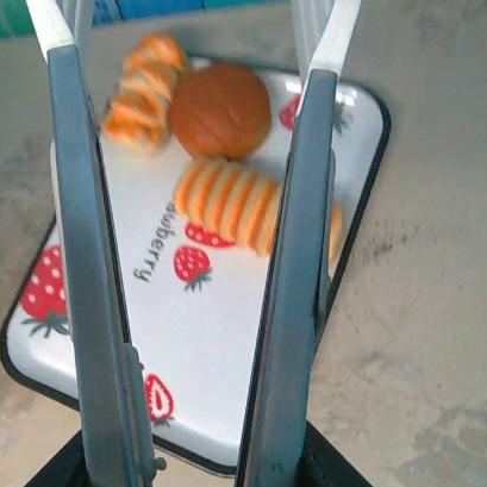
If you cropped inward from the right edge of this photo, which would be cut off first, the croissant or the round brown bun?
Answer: The round brown bun.
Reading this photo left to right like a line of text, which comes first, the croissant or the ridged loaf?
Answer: The croissant.
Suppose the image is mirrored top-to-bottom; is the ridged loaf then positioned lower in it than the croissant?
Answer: No.
